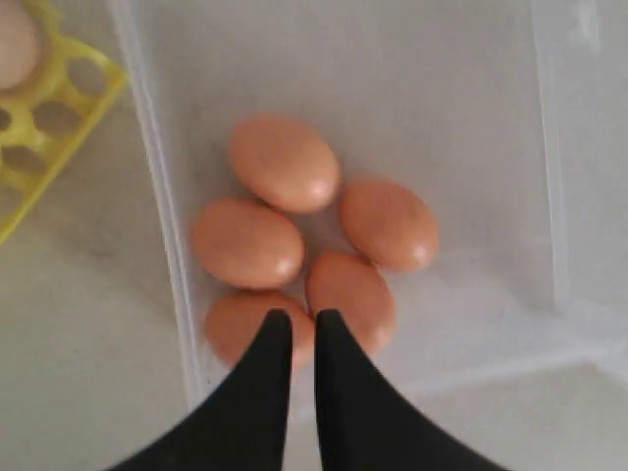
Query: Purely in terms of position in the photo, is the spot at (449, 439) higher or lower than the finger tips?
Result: lower
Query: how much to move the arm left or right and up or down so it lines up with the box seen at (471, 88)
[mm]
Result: right by 100, then up by 40
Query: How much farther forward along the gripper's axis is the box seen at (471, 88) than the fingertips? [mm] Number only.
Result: 204
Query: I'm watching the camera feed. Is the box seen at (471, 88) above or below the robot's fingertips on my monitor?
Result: above
